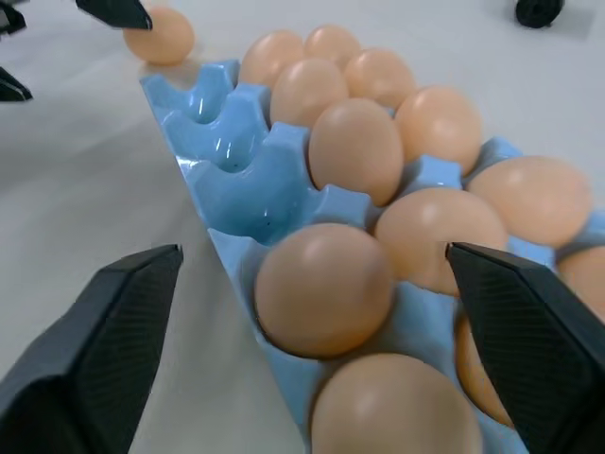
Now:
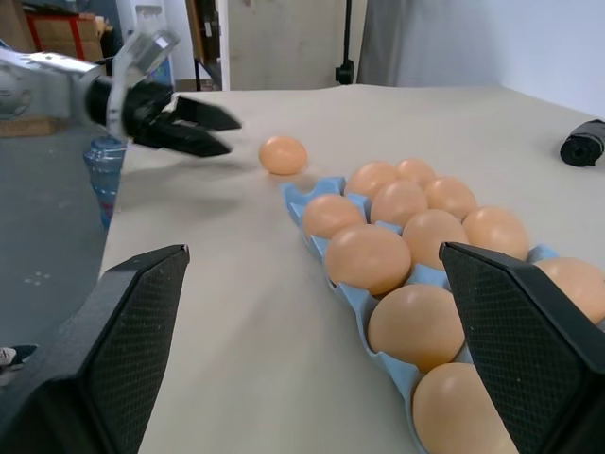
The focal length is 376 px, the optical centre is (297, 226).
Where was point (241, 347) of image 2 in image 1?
hidden
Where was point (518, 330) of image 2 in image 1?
on the gripper
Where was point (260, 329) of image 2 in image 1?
hidden
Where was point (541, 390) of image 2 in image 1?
on the gripper
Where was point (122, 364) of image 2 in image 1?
on the gripper
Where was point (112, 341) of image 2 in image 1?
on the gripper
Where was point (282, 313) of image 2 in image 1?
hidden
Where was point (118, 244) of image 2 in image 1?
out of view
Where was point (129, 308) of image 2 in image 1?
on the gripper
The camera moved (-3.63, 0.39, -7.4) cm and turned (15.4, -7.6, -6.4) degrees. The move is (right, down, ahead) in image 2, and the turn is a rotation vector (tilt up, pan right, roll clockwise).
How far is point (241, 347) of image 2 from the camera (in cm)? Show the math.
In image 1: hidden, so can't triangulate
Depth by eye ≈ 20.5 cm
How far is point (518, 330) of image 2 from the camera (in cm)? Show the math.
In image 1: it moves with the camera, so can't triangulate
Depth by eye ≈ 6.9 cm
